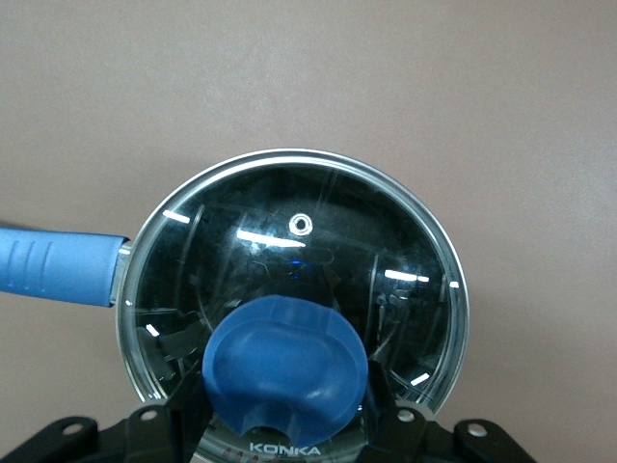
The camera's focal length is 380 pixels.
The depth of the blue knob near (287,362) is 128 millimetres.
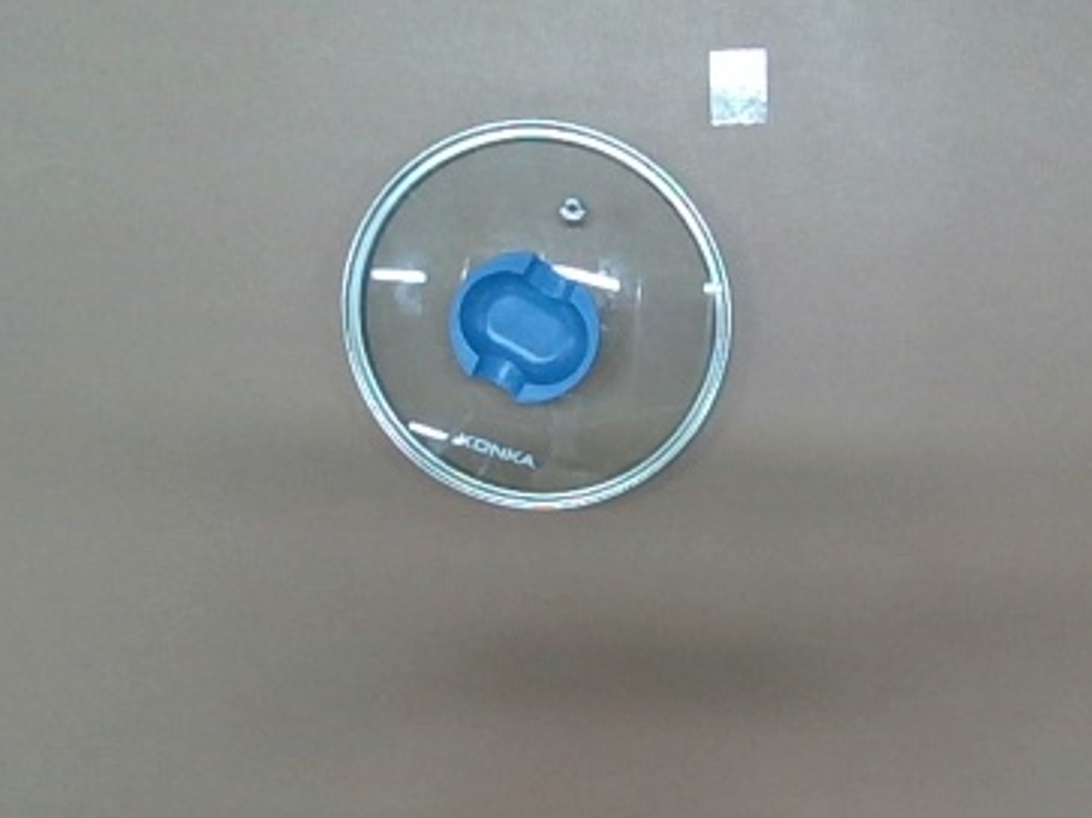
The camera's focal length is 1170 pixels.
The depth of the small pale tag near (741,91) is 506 millimetres.
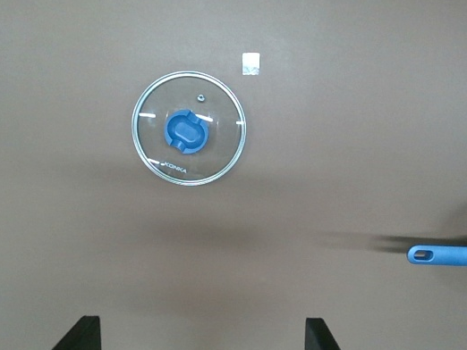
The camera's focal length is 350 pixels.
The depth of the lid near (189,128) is 478 millimetres.
